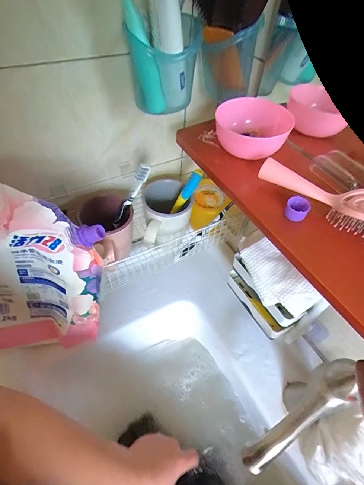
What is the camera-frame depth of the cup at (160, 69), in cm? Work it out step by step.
Edges: (182, 14), (182, 110)
Physical size across the view ≈ 11.7 cm
Size in pixels = 110 - 14 = 96 px
Focal length ≈ 280 px
Depth = focal length * physical size / size in pixels = 280 * 11.7 / 96 = 34.1 cm
